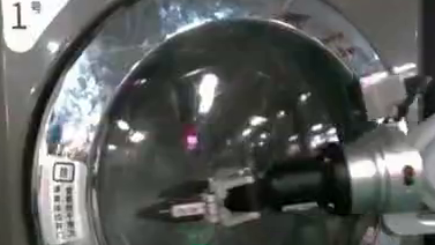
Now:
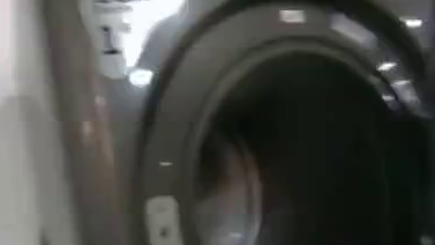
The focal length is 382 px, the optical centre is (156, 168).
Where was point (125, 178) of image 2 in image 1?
[17, 144]
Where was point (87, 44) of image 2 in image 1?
[1, 18]
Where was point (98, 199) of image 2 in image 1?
out of view
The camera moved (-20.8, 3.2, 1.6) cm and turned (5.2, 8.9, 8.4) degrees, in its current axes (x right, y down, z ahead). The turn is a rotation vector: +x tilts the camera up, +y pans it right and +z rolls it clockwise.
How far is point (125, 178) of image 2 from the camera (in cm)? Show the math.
Match in image 1: (17, 144)
Lens distortion: small
Corrected for the turn = (17, 144) rotated by (-5.2, -8.9, -8.4) degrees = (-54, 205)
Disparity in x = -54 - 125 = -179 px
Pixels from centre = -54 - 156 = -210 px
Depth = (focal length × move right - pixels from centre × move ahead) / disparity = (382 × (-20.8) - (-210) × 1.6) / (-179) = (-7945.6 - (-336)) / (-179) = -7609.6 / (-179) = 42.5 cm
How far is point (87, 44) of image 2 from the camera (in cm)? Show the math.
Match in image 1: (1, 18)
Lens distortion: small
Corrected for the turn = (1, 18) rotated by (-5.2, -8.9, -8.4) degrees = (-87, 76)
Disparity in x = -87 - 87 = -174 px
Pixels from centre = -87 - 156 = -243 px
Depth = (focal length × move right - pixels from centre × move ahead) / disparity = (382 × (-20.8) - (-243) × 1.6) / (-174) = (-7945.6 - (-388.8)) / (-174) = -7556.8 / (-174) = 43.4 cm
